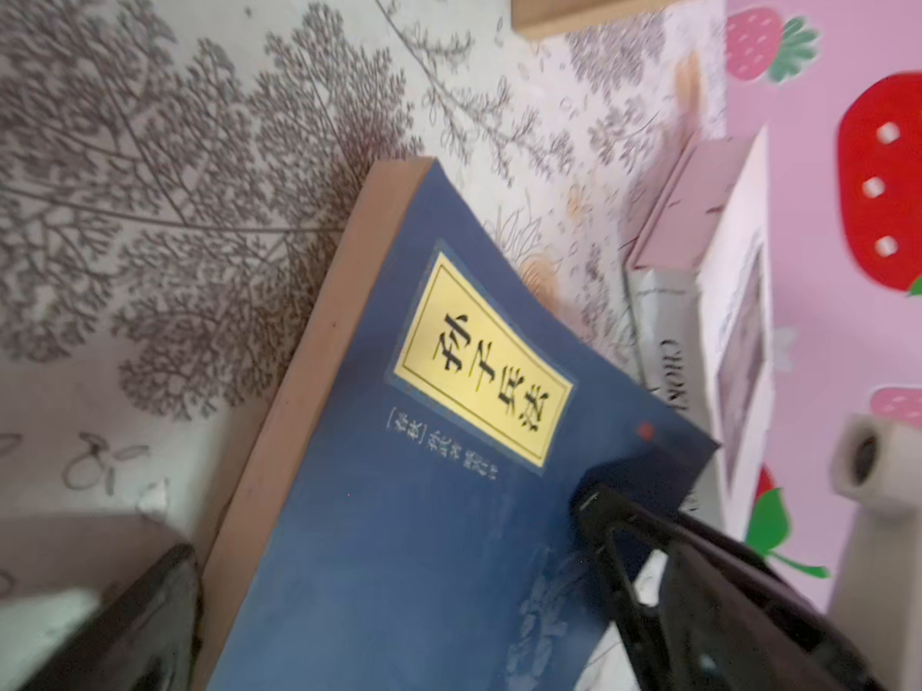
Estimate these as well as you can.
the yellow label vert. offset from the tool axis, wrist cam (cm; count down as positive)	-0.6
Euclidean distance to the central navy book at (402,586) from fingertips (cm)	4.2
remaining stroke from the gripper tips to the white book at (700,255) (cm)	17.9
gripper approach distance the yellow label (cm)	5.4
the yellow label left-right relation to gripper	right
sideways alignment to the white book at (700,255) (cm; positive means left)	-14.0
